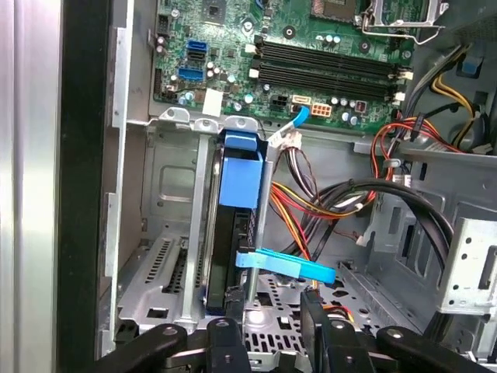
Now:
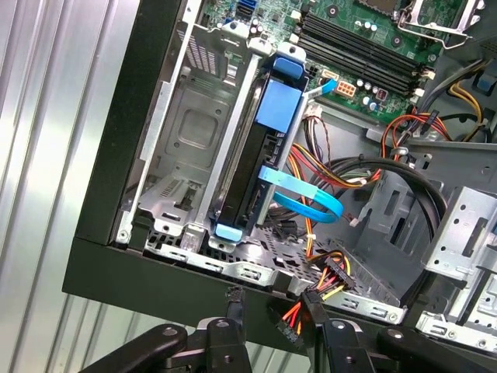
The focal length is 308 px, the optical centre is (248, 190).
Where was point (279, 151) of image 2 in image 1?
[255, 222]
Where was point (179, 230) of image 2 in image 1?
hidden
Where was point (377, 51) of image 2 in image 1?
[345, 63]
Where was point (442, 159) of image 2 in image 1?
[438, 171]
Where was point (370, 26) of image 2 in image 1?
[333, 39]
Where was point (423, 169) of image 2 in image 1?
[420, 179]
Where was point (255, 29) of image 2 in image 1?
[212, 72]
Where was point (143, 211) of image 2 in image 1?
[124, 323]
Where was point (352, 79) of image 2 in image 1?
[326, 97]
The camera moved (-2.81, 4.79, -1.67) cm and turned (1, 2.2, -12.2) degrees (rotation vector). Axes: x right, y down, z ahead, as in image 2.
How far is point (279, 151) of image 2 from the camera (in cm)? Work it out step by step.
In image 1: (255, 222)
Lens distortion: small
With the camera's turn undone = (255, 222) rotated by (-1, -2.2, 12.2) degrees = (236, 227)
Shift in y = 227 − 151 = 76 px
Pixels from centre = 227 − 190 = 37 px
Depth = (focal length × move down − pixels from centre × move ahead) ÷ shift = (308 × 4.79 − 37 × (-1.67)) ÷ 76 = (1475.32 − (-61.79)) ÷ 76 = 1537.11 ÷ 76 = 20.2 cm
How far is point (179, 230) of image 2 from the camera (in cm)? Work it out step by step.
In image 1: hidden, so can't triangulate
Depth by eye ≈ 19.2 cm
